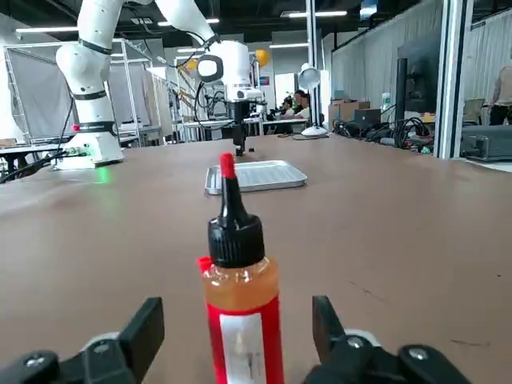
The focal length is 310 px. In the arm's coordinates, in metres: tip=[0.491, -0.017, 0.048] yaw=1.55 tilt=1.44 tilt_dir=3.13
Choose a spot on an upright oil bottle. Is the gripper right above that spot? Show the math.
Upright oil bottle: at (241, 304)
Spot straight below the gripper: below the image
Offset right in the image ≈ 0.004 m
Offset up in the image ≈ -0.033 m, ignoring height (the point only appears above the landing spot because of the viewpoint)
Image right, in the arm's axes = (cos(yaw), sin(yaw)) = (cos(1.55), sin(1.55)) = (0.021, 1.000)
Image up, in the arm's axes = (-sin(yaw), cos(yaw)) = (-1.000, 0.021)
Move = offset right × image right + offset up × image up = 0.004 × (0.021, 1.000) + (-0.033) × (-1.000, 0.021) = (0.033, 0.003) m
Goal = tip + move = (0.491, -0.017) + (0.033, 0.003) = (0.524, -0.014) m
Distance to move = √(0.033² + 0.003²) = 0.033 m
Lined up (within 0.02 m)? 0.033 ≥ 0.02, so no
